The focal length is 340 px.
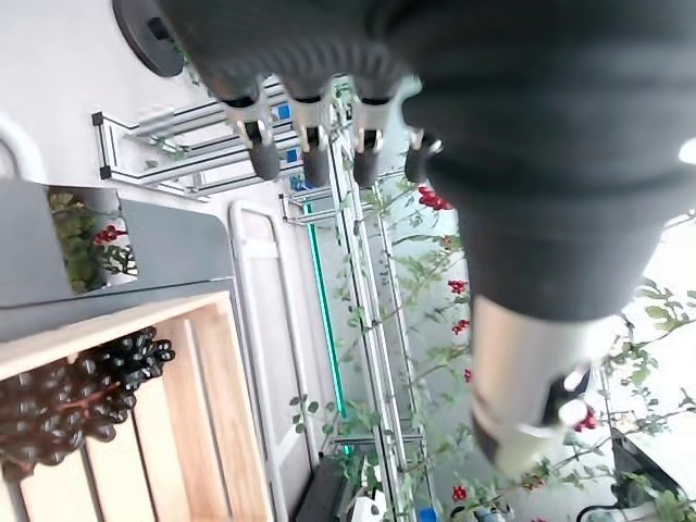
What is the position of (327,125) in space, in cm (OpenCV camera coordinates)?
(-1.3, -7.7, 16.9)

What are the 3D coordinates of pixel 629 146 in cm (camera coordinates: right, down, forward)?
(4.2, -2.1, 5.3)

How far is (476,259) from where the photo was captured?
0.08m

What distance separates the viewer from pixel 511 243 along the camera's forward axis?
0.07m

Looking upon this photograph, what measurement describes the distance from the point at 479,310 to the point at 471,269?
0.01m

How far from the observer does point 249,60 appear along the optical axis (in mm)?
86

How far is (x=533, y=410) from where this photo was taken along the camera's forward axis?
90mm

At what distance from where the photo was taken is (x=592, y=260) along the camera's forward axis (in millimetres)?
64

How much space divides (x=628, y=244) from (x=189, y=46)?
107mm

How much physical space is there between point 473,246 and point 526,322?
21mm

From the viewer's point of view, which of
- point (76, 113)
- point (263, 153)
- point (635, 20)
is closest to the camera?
point (635, 20)

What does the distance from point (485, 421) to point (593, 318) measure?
47 mm

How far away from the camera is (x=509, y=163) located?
2.39 inches

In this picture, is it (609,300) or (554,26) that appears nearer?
(554,26)

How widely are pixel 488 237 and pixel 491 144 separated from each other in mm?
19

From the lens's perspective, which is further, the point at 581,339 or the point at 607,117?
the point at 581,339

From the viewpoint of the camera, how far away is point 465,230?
0.253 feet

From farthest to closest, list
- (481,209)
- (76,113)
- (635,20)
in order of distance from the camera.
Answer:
1. (76,113)
2. (481,209)
3. (635,20)

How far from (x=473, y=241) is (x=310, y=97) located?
10.6 centimetres

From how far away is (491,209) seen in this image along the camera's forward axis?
67mm

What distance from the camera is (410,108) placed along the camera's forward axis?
73 millimetres

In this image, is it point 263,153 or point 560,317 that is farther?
point 263,153

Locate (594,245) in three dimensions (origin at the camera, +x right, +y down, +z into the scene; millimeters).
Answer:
(43, -7, 62)
